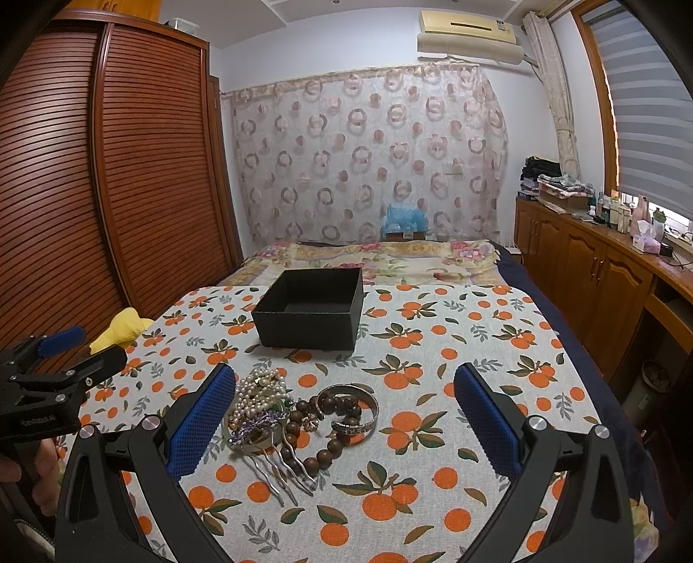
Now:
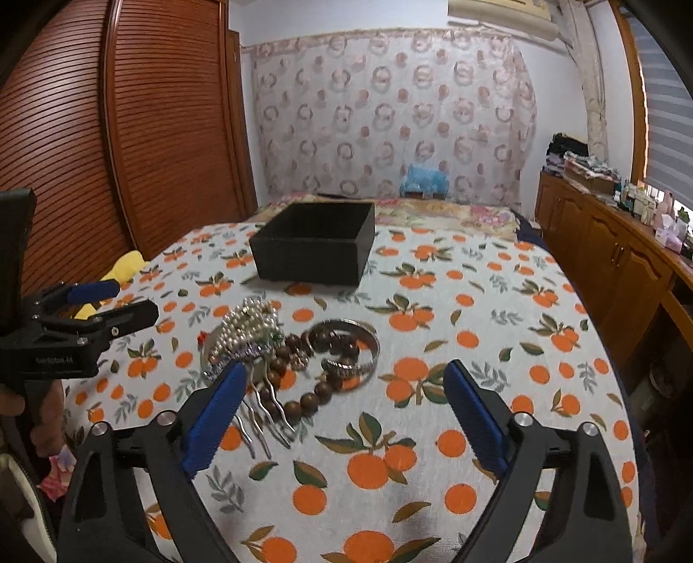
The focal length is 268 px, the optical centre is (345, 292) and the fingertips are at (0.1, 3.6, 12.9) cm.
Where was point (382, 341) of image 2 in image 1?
[380, 400]
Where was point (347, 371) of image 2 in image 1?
[354, 430]
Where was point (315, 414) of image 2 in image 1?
[330, 466]
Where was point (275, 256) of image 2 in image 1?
[276, 327]
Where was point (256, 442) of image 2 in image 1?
[283, 493]
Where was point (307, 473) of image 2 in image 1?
[329, 513]
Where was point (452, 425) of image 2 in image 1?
[445, 463]
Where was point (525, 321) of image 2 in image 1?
[504, 365]
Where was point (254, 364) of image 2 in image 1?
[271, 428]
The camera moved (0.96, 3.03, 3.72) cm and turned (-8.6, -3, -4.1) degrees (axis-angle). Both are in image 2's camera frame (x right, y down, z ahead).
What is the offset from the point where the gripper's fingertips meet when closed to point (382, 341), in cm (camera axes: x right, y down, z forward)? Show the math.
Same point in image 1: (380, 400)
Lens distortion: too large to triangulate
Estimated depth ≈ 23.1 cm
Right of the camera = (x - centre x) · depth / focal length = (382 - 345) · 23.1 / 268 = 3.2 cm
Down from the camera = (y - centre y) · depth / focal length = (341 - 292) · 23.1 / 268 = 4.2 cm
Offset = (right, down, depth) - fingertips = (3.2, 4.2, 23.1) - (0.1, 3.6, 12.9) = (3.1, 0.6, 10.2) cm
Is that point where the fingertips would close? no
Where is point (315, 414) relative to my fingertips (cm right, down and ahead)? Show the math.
Same point in image 1: (330, 466)
Lens distortion: too large to triangulate
Estimated depth ≈ 17.8 cm
Right of the camera ≈ -2.1 cm
Down from the camera ≈ 8.8 cm
Offset = (right, down, depth) - fingertips = (-2.1, 8.8, 17.8) - (0.1, 3.6, 12.9) = (-2.2, 5.2, 4.9) cm
Is that point where the fingertips would close? no
